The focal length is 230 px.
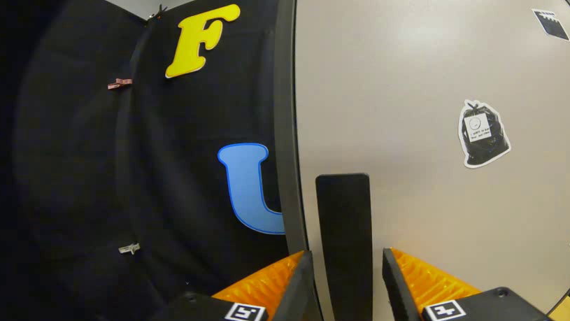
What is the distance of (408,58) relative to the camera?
0.130 m

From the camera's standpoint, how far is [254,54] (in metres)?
0.664

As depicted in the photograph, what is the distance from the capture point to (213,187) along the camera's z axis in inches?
27.26

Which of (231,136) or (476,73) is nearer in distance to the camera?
(476,73)

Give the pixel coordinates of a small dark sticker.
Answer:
(552, 24)

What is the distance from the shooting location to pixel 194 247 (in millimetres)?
691

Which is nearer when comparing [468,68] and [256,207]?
[468,68]

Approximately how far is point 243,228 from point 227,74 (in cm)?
54.7

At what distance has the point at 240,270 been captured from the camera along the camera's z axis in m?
0.662

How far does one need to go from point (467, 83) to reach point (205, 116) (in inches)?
28.12

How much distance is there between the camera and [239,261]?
2.174 ft

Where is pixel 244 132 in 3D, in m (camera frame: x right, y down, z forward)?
(-0.125, -0.094, 0.684)

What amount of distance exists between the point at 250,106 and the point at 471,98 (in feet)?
2.046

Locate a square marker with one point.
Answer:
(244, 313)

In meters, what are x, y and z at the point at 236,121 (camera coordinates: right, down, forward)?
(-0.152, -0.134, 0.688)

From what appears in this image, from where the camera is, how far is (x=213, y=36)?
686 millimetres

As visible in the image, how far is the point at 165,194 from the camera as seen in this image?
0.710 m

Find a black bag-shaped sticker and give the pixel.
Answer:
(483,133)

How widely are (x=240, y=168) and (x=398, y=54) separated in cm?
59.1
